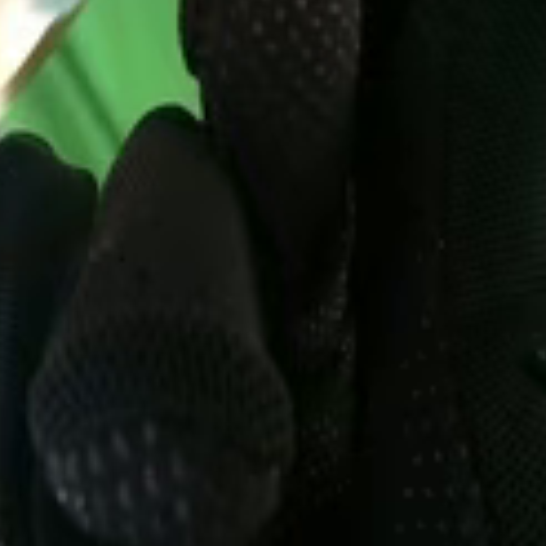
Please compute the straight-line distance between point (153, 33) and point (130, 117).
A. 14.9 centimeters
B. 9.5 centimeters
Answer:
A
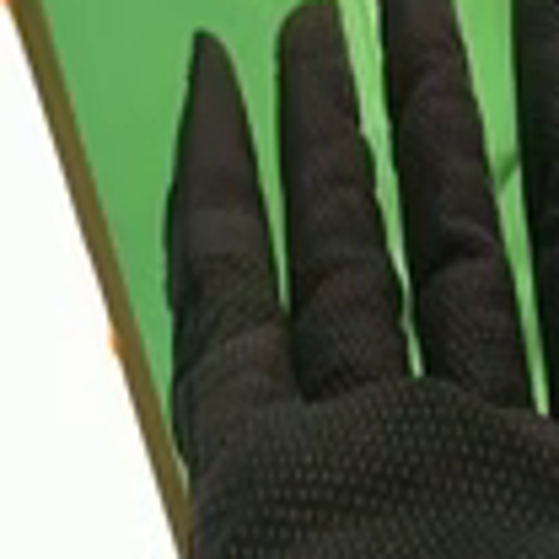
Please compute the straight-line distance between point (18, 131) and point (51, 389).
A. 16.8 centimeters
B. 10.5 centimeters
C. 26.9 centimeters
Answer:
B
